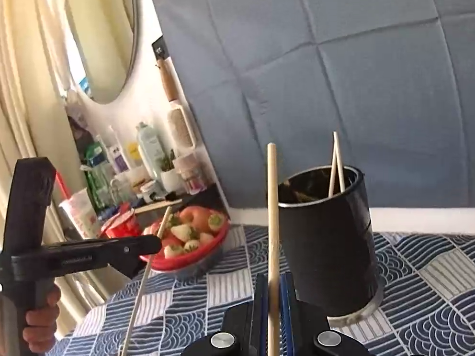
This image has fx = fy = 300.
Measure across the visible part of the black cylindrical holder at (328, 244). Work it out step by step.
Actual size ≈ 17.7 cm
Edge pixels: (316, 167), (339, 316)
Size in the image = √((339 - 316)² + (316 - 167)²) = 151 px
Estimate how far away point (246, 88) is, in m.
0.55
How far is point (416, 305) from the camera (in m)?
0.30
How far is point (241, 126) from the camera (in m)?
0.61
